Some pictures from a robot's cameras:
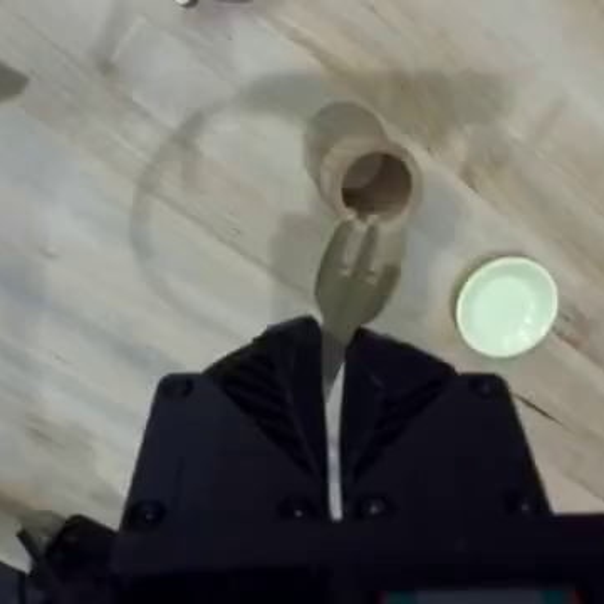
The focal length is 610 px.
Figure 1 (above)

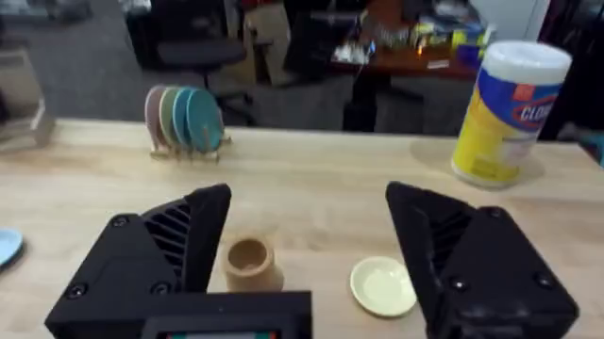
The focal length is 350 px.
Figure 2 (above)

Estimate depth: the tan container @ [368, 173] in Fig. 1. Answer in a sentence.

The depth of the tan container @ [368, 173] in Fig. 1 is 39.9 centimeters.

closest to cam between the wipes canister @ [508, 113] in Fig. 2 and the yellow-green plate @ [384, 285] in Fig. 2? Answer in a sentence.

From the camera's viewpoint, the closer of the wipes canister @ [508, 113] in Fig. 2 and the yellow-green plate @ [384, 285] in Fig. 2 is the yellow-green plate.

